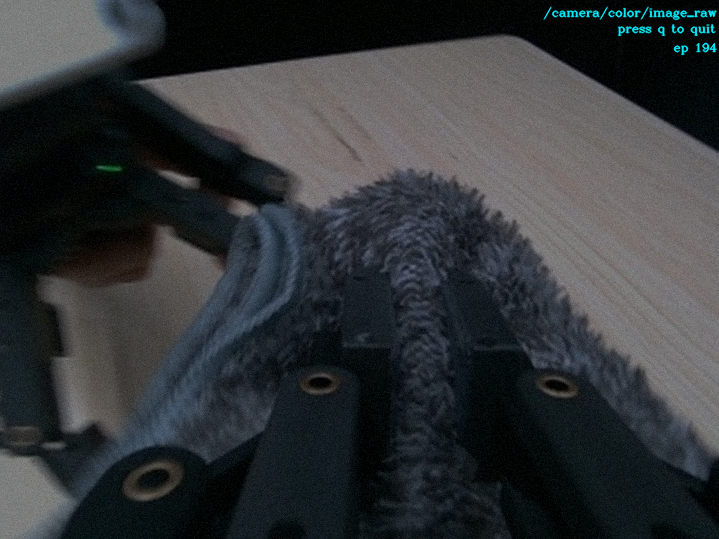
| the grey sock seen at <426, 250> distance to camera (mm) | 103 |
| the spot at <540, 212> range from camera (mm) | 378 |
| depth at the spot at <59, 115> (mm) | 125 |
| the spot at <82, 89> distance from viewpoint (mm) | 124 |
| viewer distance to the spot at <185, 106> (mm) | 448 |
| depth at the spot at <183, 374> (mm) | 95 |
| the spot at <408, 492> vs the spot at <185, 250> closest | spot at <408, 492> |
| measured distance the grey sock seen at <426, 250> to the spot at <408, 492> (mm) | 48 |
